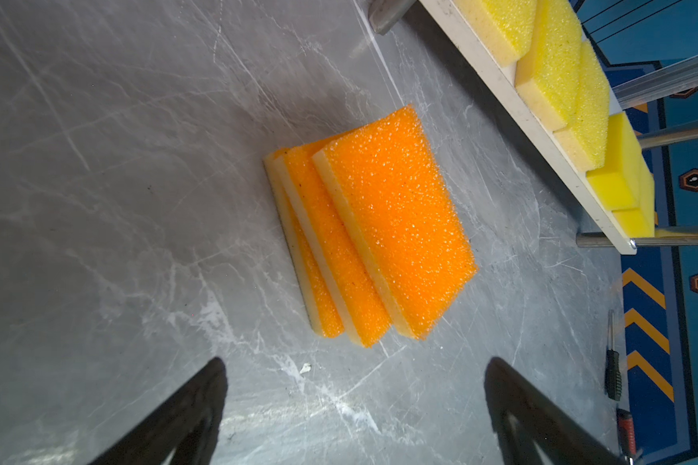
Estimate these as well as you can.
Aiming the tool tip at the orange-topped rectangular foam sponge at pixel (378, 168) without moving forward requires one centimetre right and five centimetres up.
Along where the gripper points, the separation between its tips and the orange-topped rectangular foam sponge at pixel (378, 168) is eight centimetres.
